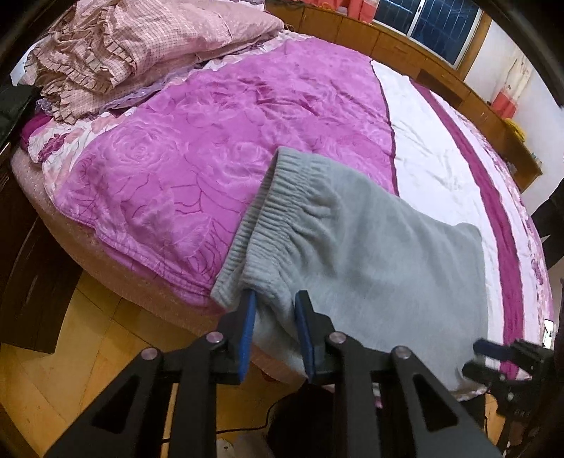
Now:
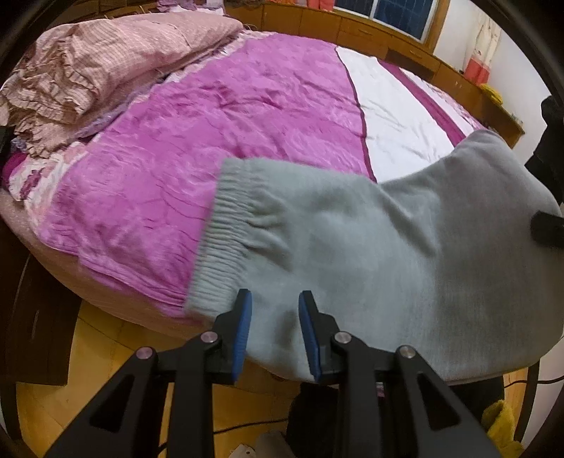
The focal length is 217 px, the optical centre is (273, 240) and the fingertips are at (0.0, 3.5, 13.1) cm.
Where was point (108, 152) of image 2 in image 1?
[142, 129]
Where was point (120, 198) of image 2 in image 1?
[152, 177]
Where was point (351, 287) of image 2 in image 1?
[379, 297]
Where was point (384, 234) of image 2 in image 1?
[411, 252]
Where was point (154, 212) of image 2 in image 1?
[188, 197]
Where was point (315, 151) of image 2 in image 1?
[348, 163]
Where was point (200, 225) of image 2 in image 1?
[235, 217]
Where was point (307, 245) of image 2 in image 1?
[350, 245]
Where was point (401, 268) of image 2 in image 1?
[419, 287]
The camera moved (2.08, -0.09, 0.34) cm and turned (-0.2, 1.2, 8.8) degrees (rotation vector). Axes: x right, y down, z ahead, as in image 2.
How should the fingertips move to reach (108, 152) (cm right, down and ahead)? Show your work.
In image 1: (142, 129)
Lens distortion: too large to triangulate
Estimated depth ≈ 18.0 cm
Right of the camera ≈ -18.8 cm
Down from the camera ≈ -10.1 cm
Offset = (right, down, depth) − fingertips = (-18.8, -10.1, 18.0) − (0.0, 3.5, 13.1) = (-18.8, -13.6, 4.9) cm
Is that point where the fingertips would close? no
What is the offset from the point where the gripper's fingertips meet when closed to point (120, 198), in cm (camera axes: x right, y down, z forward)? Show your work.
In image 1: (152, 177)
Lens distortion: too large to triangulate
Estimated depth ≈ 16.2 cm
Right of the camera ≈ -14.1 cm
Down from the camera ≈ -3.9 cm
Offset = (right, down, depth) − fingertips = (-14.1, -3.9, 16.2) − (0.0, 3.5, 13.1) = (-14.1, -7.4, 3.1) cm
Is that point where the fingertips would close? no
